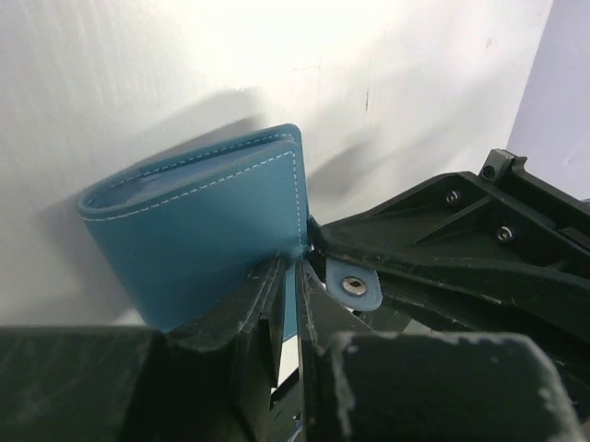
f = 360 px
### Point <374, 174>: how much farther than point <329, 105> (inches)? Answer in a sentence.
The offset in depth of point <374, 174> relative to point <329, 105> is 2.9 in.

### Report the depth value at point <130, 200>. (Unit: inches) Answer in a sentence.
Looking through the camera, point <130, 200> is about 4.4 in away.

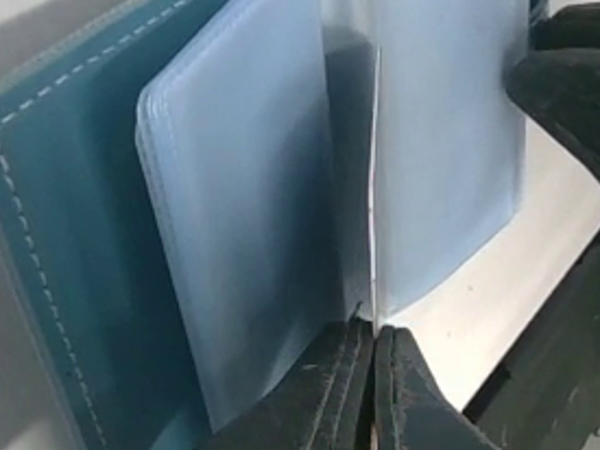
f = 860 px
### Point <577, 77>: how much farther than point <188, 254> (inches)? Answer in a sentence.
The offset in depth of point <577, 77> relative to point <188, 254> is 2.9 in.

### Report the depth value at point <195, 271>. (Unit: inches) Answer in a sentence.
Looking through the camera, point <195, 271> is about 4.9 in away.

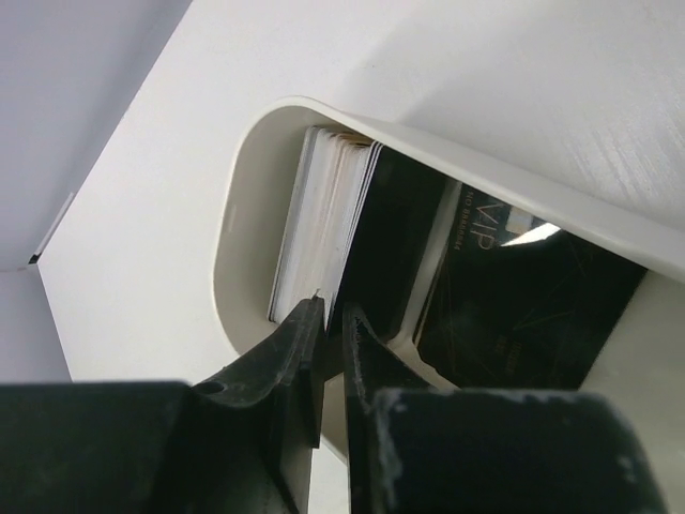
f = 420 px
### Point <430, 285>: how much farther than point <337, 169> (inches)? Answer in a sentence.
The offset in depth of point <430, 285> relative to point <337, 169> is 1.5 in.

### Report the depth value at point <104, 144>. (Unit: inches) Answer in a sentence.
Looking through the camera, point <104, 144> is about 15.4 in away.

